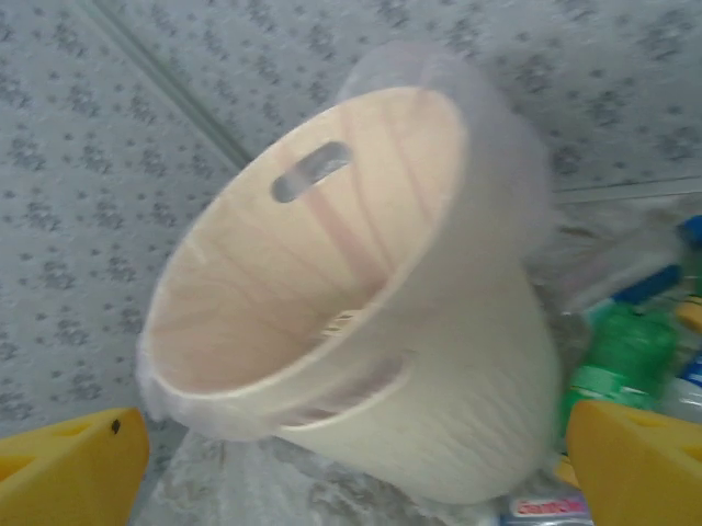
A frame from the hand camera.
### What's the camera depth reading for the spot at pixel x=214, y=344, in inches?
13.8

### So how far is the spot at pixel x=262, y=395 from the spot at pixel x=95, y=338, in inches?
22.7

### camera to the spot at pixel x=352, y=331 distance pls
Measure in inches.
7.5

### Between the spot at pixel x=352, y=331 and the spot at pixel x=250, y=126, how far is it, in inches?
25.7

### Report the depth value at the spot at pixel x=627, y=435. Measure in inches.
2.9

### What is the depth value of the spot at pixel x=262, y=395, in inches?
8.0

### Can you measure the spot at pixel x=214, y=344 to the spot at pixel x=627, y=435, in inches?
12.7

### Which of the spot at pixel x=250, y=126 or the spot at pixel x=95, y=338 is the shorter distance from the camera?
spot at pixel x=95, y=338

